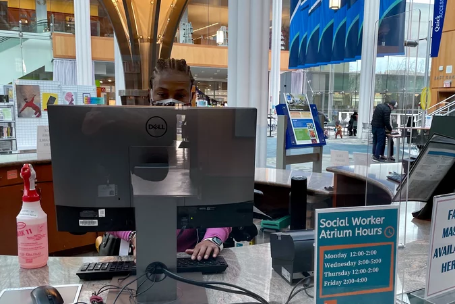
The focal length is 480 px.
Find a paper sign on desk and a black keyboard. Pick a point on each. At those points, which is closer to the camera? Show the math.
Paper sign on desk: at (452, 241), depth ≈ 117.5 cm
Black keyboard: at (132, 267), depth ≈ 137.3 cm
Compare the depths: 117.5 < 137.3
Closer to the camera: paper sign on desk
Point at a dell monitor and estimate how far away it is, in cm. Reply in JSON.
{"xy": [141, 149], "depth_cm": 122.9}
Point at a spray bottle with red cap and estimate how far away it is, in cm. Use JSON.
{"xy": [32, 224], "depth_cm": 131.0}
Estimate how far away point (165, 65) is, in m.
2.04
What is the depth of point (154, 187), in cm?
120.9
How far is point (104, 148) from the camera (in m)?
1.23
